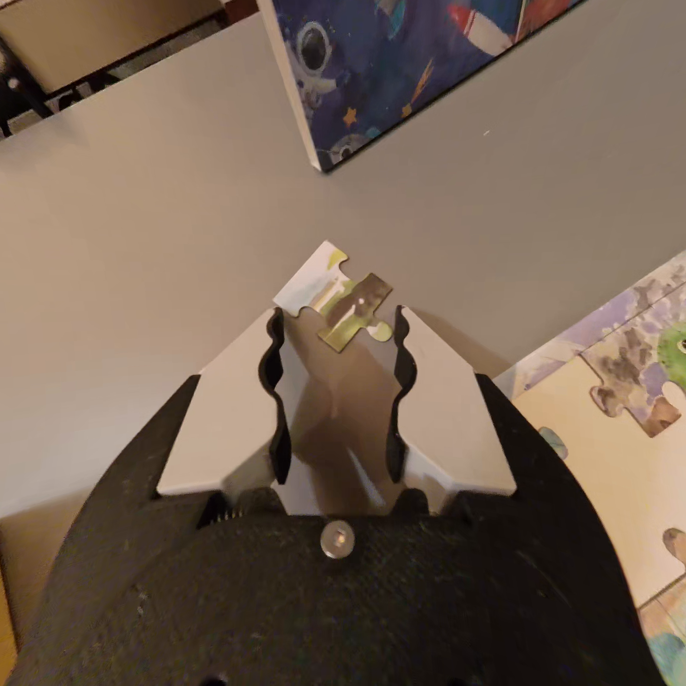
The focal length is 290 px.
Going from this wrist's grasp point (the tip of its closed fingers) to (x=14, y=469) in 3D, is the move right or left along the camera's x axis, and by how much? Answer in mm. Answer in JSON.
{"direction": "left", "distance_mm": 164}

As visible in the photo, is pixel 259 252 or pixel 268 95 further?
pixel 268 95

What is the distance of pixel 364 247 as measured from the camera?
161 mm

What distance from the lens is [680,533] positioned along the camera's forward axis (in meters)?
0.125

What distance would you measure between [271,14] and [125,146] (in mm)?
129

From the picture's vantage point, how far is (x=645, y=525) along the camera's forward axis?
4.98 inches

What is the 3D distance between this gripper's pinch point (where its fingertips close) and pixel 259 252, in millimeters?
61

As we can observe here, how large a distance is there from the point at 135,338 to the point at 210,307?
0.043 m

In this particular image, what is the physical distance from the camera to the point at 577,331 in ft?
0.479

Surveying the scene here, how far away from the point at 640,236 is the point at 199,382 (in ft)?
0.740

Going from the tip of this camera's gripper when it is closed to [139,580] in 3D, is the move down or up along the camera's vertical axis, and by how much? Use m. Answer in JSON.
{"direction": "down", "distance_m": 0.053}

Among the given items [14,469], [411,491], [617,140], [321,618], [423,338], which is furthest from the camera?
[617,140]

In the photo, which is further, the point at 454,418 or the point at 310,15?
the point at 310,15

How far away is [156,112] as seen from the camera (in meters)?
0.186

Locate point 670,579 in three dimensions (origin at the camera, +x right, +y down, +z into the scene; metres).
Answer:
(0.139, 0.100, 0.122)

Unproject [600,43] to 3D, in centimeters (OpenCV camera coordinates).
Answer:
(16.2, -18.9, 18.2)

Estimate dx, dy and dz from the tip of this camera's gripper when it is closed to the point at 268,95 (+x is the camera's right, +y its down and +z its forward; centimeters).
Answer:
(-4.8, -14.5, 3.3)

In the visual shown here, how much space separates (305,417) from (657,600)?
16.8cm

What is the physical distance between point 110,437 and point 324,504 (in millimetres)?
113

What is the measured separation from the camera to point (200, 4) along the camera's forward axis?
0.670 ft

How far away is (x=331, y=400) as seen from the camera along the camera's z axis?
0.145m

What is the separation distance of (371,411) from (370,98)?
6.51 inches

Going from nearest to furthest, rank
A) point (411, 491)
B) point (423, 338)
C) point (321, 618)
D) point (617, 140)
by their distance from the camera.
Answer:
1. point (321, 618)
2. point (411, 491)
3. point (423, 338)
4. point (617, 140)

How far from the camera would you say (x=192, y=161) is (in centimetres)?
17.8

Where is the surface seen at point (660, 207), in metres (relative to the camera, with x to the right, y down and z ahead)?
(0.173, -0.074, 0.157)

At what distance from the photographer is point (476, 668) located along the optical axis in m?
0.038
